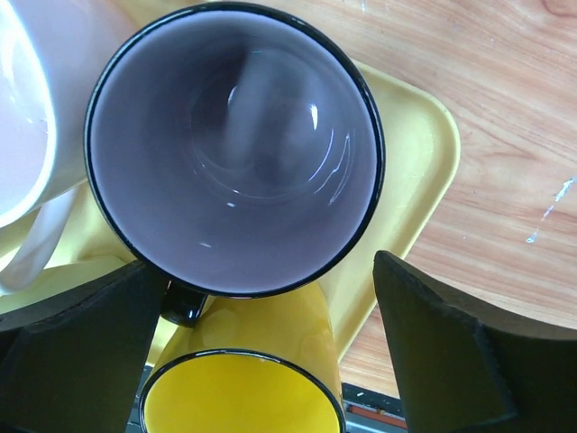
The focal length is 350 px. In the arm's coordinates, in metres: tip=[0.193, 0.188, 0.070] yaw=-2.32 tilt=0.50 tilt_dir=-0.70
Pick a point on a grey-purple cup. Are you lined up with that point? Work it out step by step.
Grey-purple cup: pixel (235, 143)
Going straight down, the gripper lands at: (277, 213)
Error right in the picture ≈ -0.020 m
Error up in the picture ≈ 0.042 m
Picture right, in the arm's axes = (cos(yaw), sin(yaw)) = (cos(-2.32), sin(-2.32)) = (-0.681, -0.732)
Picture up, in the arm's axes = (-sin(yaw), cos(yaw)) = (0.732, -0.681)
Move = error right × picture right + error up × picture up = -0.020 × (-0.681, -0.732) + 0.042 × (0.732, -0.681) = (0.044, -0.014) m
Target = tip + move = (0.193, 0.188) + (0.044, -0.014) = (0.237, 0.174) m
Distance to move = √(0.044² + (-0.014)²) = 0.046 m
Lined up (within 0.02 m)? 0.046 ≥ 0.02, so no
